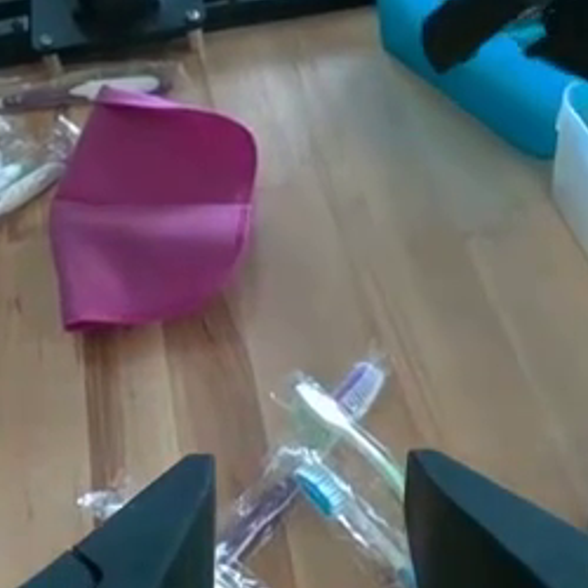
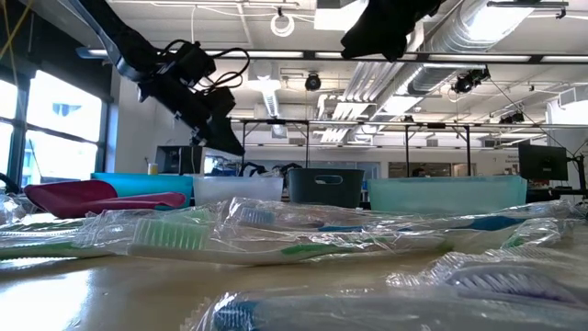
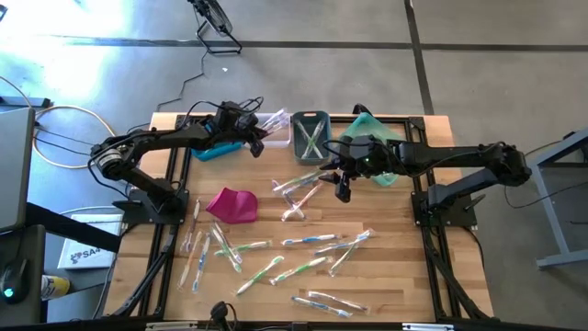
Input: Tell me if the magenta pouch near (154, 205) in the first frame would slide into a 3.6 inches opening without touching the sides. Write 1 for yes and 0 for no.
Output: 0
